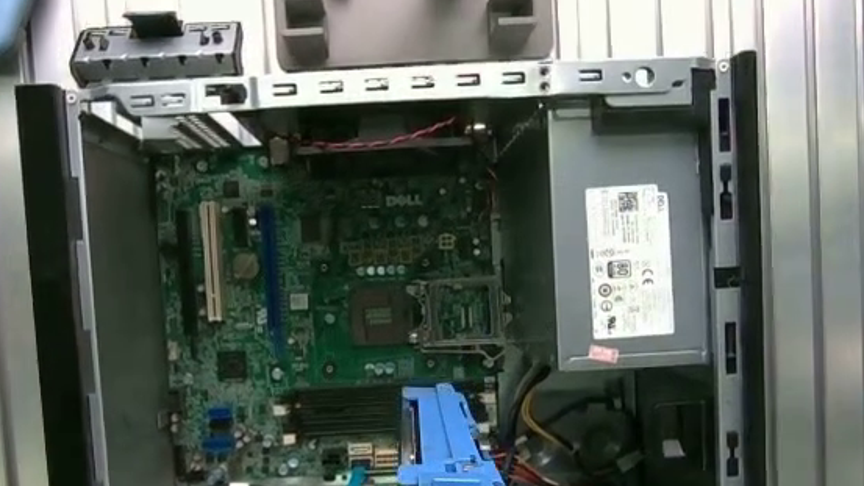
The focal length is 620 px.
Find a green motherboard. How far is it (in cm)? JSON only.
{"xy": [330, 286], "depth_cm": 45.3}
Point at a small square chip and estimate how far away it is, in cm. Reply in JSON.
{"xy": [232, 361], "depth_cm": 45.2}
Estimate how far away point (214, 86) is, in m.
0.293
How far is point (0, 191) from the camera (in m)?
0.460
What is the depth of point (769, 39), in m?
0.468
